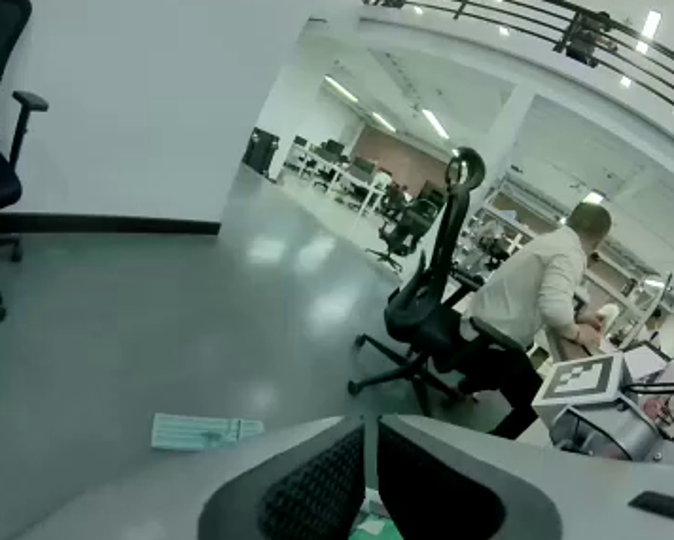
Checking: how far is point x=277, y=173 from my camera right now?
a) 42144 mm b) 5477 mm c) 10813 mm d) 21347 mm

b

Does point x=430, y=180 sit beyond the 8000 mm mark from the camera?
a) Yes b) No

b

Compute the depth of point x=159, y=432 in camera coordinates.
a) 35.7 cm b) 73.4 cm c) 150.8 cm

b

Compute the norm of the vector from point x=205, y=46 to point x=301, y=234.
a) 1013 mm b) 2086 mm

b

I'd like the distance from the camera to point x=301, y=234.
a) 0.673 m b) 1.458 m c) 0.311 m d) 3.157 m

d

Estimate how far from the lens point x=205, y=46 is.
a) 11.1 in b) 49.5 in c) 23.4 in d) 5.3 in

b

